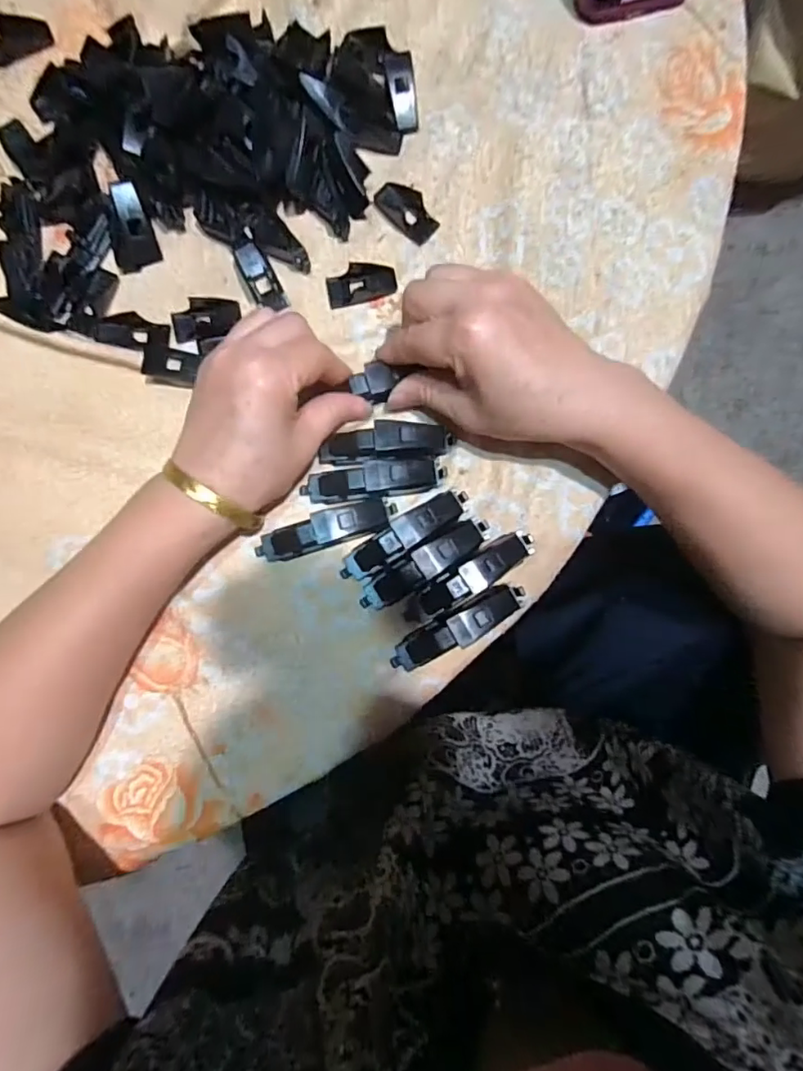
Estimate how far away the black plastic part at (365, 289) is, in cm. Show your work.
Opposite edges: (326, 289), (395, 275)
Actual span ≈ 4.3 cm
Apparent span = √((395 - 326)² + (289 - 275)²) = 70 px
Focal length ≈ 530 px
Depth = focal length · actual span / apparent span = 530 · 4.3 / 70 = 32.6 cm
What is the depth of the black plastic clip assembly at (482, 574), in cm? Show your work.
Opposite edges: (420, 617), (531, 536)
Actual span ≈ 7.7 cm
Apparent span = √((531 - 420)² + (617 - 536)²) = 137 px
Depth = focal length · actual span / apparent span = 530 · 7.7 / 137 = 29.8 cm
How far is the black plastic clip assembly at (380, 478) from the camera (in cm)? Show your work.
Opposite edges: (299, 491), (443, 472)
Actual span ≈ 8.2 cm
Apparent span = √((443 - 299)² + (491 - 472)²) = 145 px
Depth = focal length · actual span / apparent span = 530 · 8.2 / 145 = 30.0 cm
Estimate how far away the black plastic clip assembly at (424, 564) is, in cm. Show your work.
Opposite edges: (360, 605), (488, 527)
Actual span ≈ 8.4 cm
Apparent span = √((488 - 360)² + (605 - 527)²) = 150 px
Depth = focal length · actual span / apparent span = 530 · 8.4 / 150 = 29.7 cm
